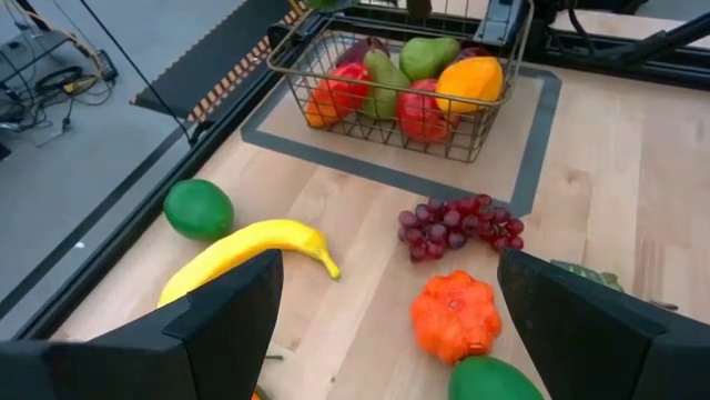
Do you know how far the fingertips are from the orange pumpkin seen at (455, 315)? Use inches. 8.4 in.
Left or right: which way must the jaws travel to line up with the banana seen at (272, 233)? Left.
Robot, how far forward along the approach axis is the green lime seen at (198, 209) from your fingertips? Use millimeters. 268 mm.
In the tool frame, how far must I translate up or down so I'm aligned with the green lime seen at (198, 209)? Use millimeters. 84 mm down.
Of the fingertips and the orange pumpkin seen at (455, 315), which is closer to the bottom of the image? The orange pumpkin seen at (455, 315).
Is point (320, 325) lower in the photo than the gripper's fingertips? Yes.
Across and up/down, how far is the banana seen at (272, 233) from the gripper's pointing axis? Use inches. 4.1 in to the left, 4.3 in down.
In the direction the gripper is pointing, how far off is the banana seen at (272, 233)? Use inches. 10.3 in.
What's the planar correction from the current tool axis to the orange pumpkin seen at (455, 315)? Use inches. 2.8 in to the right, 5.2 in down.
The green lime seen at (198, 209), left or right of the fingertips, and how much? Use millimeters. 186 mm to the left.
